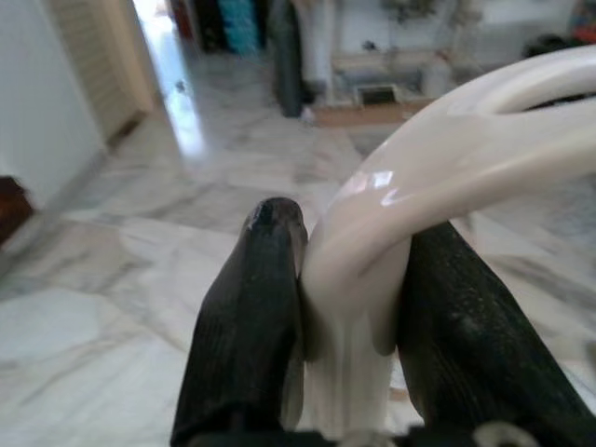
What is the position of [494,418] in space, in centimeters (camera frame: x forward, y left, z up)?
(7.1, -3.7, -3.7)

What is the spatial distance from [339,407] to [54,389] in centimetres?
105.5

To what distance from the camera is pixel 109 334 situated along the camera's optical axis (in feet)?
3.287

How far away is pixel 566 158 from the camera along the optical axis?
6.4 centimetres

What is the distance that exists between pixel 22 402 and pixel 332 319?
1108 millimetres

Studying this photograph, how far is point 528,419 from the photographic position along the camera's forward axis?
0.223 feet

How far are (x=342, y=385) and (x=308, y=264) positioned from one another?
34mm

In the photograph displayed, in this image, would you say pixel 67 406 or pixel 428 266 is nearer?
pixel 428 266

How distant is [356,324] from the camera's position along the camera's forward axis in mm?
68

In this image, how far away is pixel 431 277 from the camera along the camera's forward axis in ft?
0.206

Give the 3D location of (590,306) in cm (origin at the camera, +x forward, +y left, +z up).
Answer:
(92.8, -72.3, -21.1)

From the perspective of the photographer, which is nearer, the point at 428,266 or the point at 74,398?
the point at 428,266

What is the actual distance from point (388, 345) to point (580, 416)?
0.034m

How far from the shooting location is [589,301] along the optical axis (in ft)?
3.083

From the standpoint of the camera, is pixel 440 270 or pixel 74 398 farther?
pixel 74 398

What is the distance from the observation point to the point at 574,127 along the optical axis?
0.064m

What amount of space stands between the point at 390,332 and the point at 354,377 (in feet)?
0.049

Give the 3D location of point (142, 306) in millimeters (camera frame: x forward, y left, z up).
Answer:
(1070, 435, -243)

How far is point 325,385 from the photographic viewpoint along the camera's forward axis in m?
0.083

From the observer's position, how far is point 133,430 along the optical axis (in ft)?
2.652
